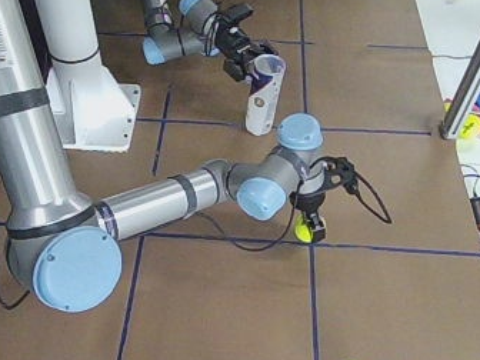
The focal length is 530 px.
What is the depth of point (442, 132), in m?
1.436
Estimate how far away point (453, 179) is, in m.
1.356
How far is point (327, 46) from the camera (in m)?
1.694
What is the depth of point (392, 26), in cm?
177.1
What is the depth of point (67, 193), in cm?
66.9
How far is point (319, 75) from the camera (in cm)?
161.1
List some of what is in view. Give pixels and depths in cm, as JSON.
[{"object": "spare tennis ball on desk", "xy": [473, 126], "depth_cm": 155.0}]
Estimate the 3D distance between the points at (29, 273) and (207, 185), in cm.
39.4
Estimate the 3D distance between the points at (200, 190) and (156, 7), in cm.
78.3
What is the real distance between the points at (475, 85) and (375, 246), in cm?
47.4
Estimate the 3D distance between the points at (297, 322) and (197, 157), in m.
0.535
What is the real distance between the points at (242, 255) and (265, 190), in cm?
35.0
